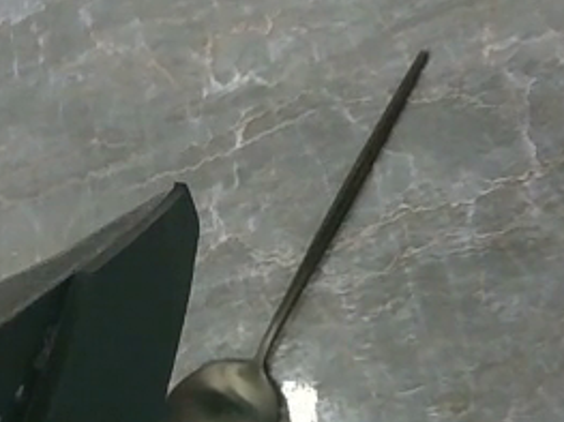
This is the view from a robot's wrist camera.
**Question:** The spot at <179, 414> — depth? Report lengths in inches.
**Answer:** 14.6 in

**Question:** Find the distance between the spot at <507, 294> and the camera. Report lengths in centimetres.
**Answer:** 34.7 cm

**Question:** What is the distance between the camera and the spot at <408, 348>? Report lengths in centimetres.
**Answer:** 35.9 cm

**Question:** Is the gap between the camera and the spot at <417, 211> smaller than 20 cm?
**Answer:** No

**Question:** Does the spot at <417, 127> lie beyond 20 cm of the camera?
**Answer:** Yes

